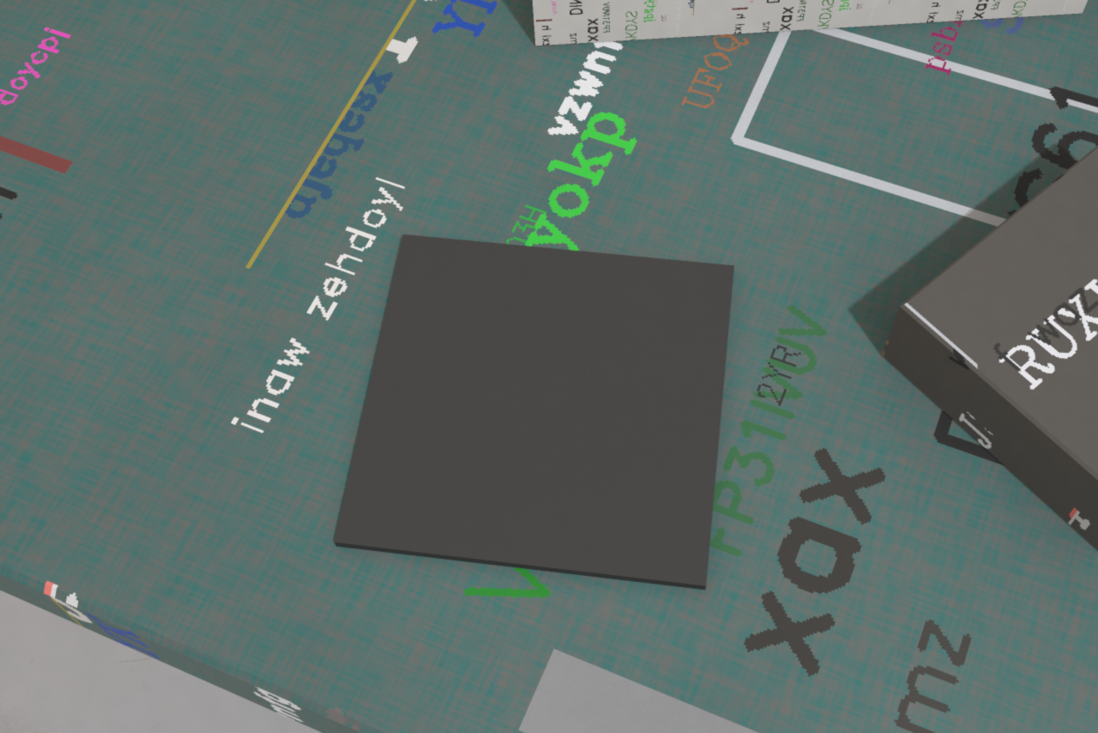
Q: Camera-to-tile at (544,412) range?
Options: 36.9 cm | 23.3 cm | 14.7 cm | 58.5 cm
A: 36.9 cm
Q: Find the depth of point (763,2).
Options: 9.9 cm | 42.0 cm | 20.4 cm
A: 42.0 cm
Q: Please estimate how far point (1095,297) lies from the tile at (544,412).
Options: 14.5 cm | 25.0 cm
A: 14.5 cm
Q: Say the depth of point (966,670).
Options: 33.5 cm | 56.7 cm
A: 33.5 cm
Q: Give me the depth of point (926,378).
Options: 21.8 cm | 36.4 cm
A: 36.4 cm
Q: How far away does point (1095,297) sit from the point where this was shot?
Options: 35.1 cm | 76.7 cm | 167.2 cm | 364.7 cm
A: 35.1 cm
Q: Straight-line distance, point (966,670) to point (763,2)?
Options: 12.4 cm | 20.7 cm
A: 20.7 cm
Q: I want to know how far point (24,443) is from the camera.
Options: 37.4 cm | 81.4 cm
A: 37.4 cm
